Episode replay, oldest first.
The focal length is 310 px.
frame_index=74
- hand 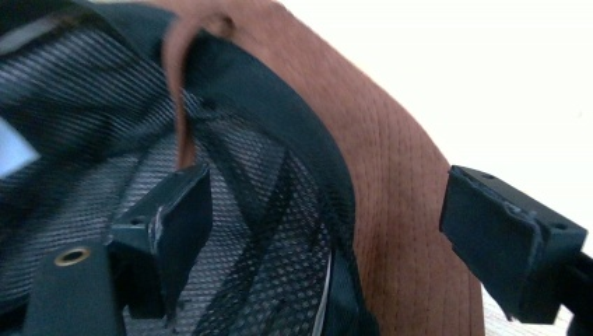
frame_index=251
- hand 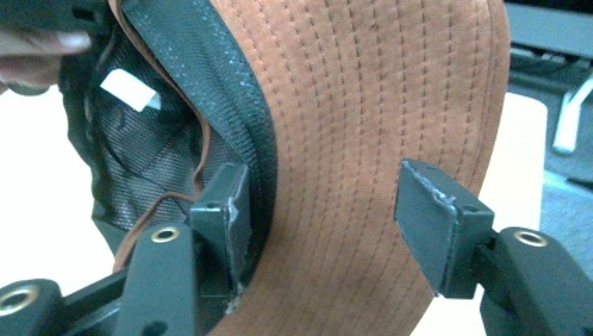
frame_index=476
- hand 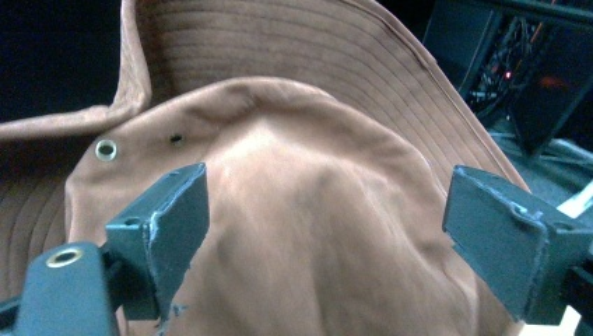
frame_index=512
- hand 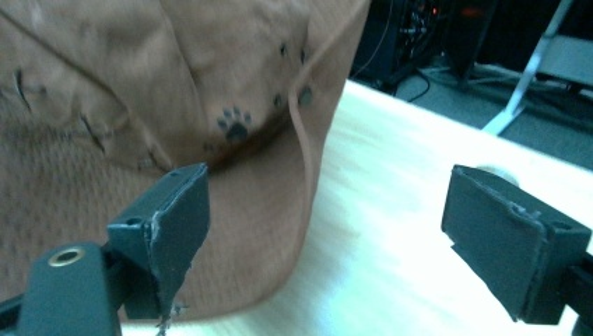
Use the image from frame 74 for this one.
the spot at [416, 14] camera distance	223 mm
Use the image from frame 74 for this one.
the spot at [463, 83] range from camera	195 mm
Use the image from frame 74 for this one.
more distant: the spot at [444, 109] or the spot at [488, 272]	the spot at [444, 109]
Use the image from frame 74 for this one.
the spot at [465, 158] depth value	172 mm
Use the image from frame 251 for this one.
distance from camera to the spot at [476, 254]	71 mm
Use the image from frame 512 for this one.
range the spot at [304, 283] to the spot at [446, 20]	1984 mm
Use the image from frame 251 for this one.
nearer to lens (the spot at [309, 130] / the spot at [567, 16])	the spot at [309, 130]
